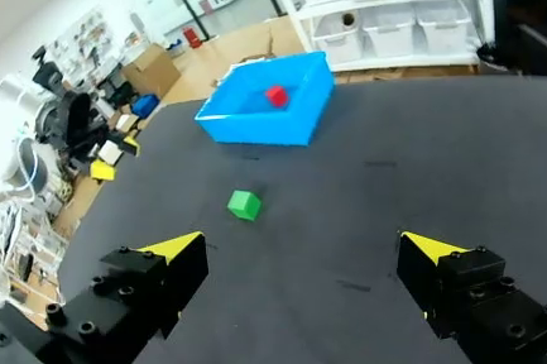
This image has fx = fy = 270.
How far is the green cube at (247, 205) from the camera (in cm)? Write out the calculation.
True size: about 4.6 cm
Opposite edges: (230, 197), (260, 212)
Size in pixels = sqrt((260 - 230)^2 + (212 - 197)^2) = 34 px
Distance from the camera = focal length * true size / size in pixels = 270 * 4.6 / 34 = 36.5 cm
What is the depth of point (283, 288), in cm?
27.2
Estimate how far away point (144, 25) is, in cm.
370.6
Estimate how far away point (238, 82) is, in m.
0.561
